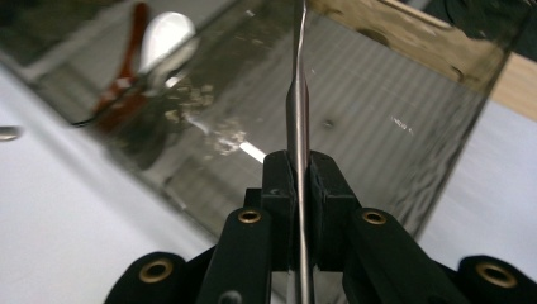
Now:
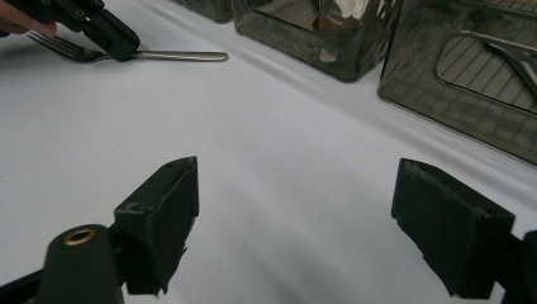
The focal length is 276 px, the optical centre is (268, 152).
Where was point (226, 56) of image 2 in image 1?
[15, 134]
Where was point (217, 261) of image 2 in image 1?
out of view
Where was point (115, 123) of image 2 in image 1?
out of view
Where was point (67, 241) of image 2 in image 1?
on the gripper
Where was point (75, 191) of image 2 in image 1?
out of view
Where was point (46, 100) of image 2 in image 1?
out of view
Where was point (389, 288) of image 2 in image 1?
out of view
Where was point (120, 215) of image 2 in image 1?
on the gripper
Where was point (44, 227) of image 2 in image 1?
out of view
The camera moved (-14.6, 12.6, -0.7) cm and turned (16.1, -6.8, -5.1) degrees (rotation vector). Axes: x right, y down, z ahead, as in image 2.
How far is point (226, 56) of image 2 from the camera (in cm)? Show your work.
Match in image 1: (15, 134)
Lens distortion: small
Without the rotation = (15, 134) rotated by (-16.1, 6.8, 5.1) degrees = (67, 191)
Disparity in x = 67 - 226 = -159 px
Pixels from centre = 67 - 268 = -201 px
Depth = (focal length * move right - pixels from centre * move ahead) / disparity = (276 * (-14.6) - (-201) * (-0.7)) / (-159) = (-4029.6 - 140.7) / (-159) = -4170.3 / (-159) = 26.2 cm
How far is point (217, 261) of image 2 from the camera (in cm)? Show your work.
Match in image 1: out of view, so can't triangulate
Depth by eye ~ 13.6 cm
